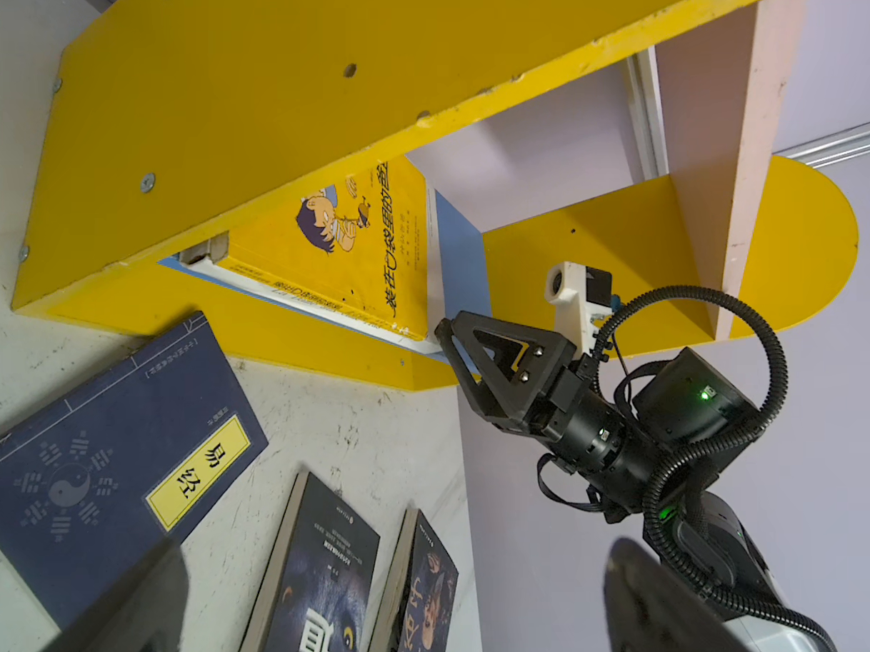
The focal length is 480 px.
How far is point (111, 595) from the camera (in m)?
0.07
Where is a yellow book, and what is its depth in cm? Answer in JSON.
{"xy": [331, 256], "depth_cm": 30.9}
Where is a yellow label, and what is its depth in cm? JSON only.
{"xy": [173, 497], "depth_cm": 36.2}
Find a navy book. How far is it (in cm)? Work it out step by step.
Location: (111, 473)
Edges: (70, 392), (182, 539)
Size in pixels = √((182 - 70)² + (539 - 392)²) = 185 px
True size ≈ 12.8 cm
Distance from the camera = focal length × true size / size in pixels = 480 × 12.8 / 185 = 33.2 cm
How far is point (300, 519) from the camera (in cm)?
45.8
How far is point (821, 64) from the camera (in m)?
0.57
